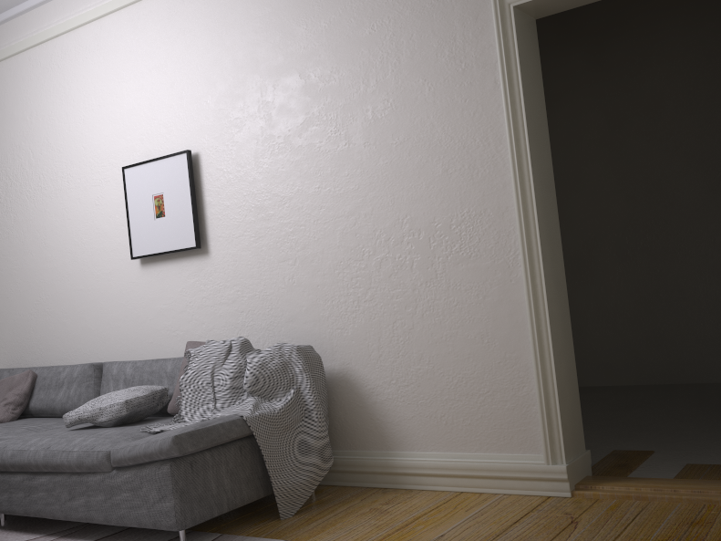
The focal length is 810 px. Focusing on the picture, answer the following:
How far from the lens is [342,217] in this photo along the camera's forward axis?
416 centimetres

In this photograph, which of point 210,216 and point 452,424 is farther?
point 210,216

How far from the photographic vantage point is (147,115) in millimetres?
4939

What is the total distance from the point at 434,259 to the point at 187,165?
1.67 m

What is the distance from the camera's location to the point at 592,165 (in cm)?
682

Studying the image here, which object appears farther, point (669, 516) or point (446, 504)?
point (446, 504)

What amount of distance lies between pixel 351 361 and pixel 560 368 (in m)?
1.09

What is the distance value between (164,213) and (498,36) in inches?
88.4

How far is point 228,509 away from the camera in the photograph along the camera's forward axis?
3502 millimetres

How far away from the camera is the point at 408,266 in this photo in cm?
395

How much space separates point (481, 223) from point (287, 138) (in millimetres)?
1237

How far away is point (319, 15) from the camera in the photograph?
13.8 ft

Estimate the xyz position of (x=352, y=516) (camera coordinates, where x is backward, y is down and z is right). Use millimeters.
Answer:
(-3595, 1096, -36)

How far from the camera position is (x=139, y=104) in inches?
196

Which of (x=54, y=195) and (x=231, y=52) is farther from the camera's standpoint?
(x=54, y=195)

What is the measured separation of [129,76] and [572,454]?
3426 mm

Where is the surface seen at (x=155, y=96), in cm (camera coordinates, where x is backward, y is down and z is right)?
(-489, -105, -124)

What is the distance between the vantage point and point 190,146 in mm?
4740

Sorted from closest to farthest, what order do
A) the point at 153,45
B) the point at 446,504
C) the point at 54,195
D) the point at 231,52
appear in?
the point at 446,504 < the point at 231,52 < the point at 153,45 < the point at 54,195

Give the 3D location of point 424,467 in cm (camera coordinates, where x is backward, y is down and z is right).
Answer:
(-390, 95, 31)

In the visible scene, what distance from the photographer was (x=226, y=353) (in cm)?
400

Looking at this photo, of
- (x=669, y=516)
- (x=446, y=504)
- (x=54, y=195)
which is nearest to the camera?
(x=669, y=516)

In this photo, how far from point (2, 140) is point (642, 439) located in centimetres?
472
